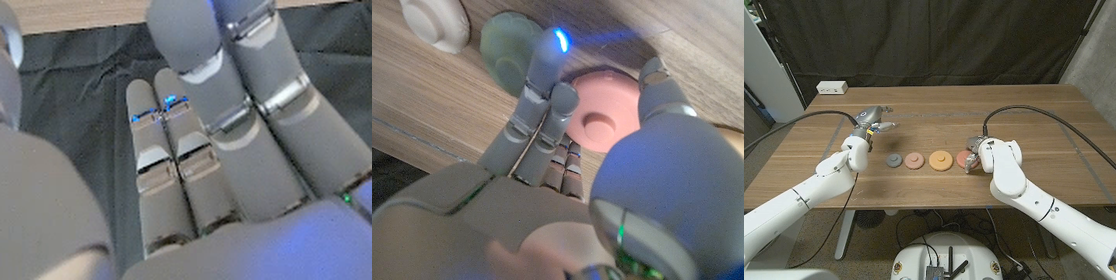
### Camera-to-surface at (308, 10) range? I need it in centimetres. Tell me briefly.
Somewhere near 55.7 cm.

### The surface at (88, 0): more than 70 cm from the lens or not?
No

### What's the distance to the surface at (103, 49) from the camera position? I need it in centimetres. Tell me briefly.
I'd estimate 58.8 cm.

### Tell me the distance between the camera and the surface at (44, 39). I need it in centimetres. Tell me briefly.
It's about 59.6 cm away.

### Estimate the distance that separates the surface at (106, 193) and the surface at (103, 49). I need it in centimetres. Tell me briefly.
Best guess: 21.1 cm.

### Estimate how far the surface at (308, 10) lies from the surface at (88, 0) in the physical scene. I need it in centimetres. Tell me briefly.
About 32.3 cm apart.

### Estimate the real-world distance between the surface at (346, 36) and the surface at (44, 39). I need it in centimetres. Tell me briefly.
About 46.5 cm apart.

